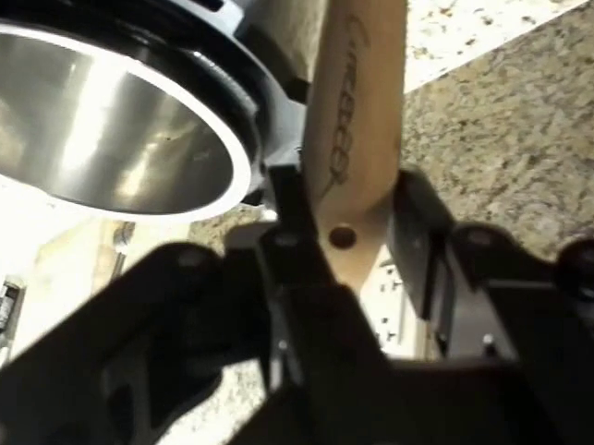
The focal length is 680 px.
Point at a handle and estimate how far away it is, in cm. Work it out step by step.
Position in the image: (357, 90)
Opposite edges: (319, 49), (404, 54)
Size in the image = √((404 - 319)² + (54 - 49)²) = 85 px
Real size ≈ 1.8 cm
Distance = focal length × real size / size in the image = 680 × 1.8 / 85 = 14.4 cm
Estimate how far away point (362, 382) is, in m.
0.082
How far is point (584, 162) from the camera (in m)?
0.426
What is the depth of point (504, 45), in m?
0.532
